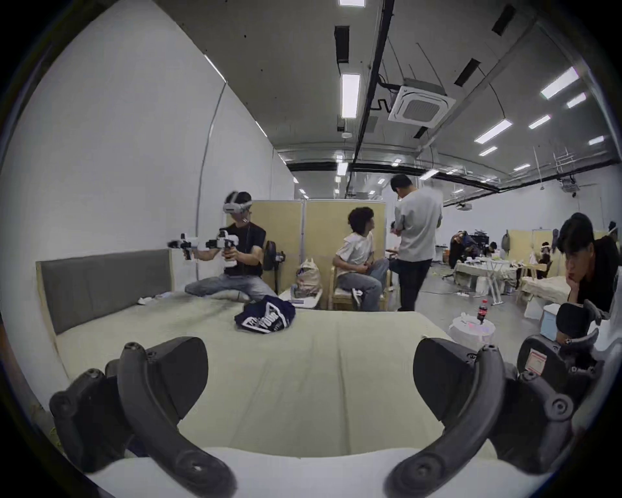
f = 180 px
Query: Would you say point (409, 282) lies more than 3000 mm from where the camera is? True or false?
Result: False.
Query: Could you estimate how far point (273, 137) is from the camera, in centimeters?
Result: 652.4 cm.
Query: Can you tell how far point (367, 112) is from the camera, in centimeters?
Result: 310.2 cm.
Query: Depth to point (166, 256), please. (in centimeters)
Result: 123.0 cm.
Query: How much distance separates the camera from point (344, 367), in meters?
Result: 0.597 m.
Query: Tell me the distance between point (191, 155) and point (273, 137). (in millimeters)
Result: 6250 mm.
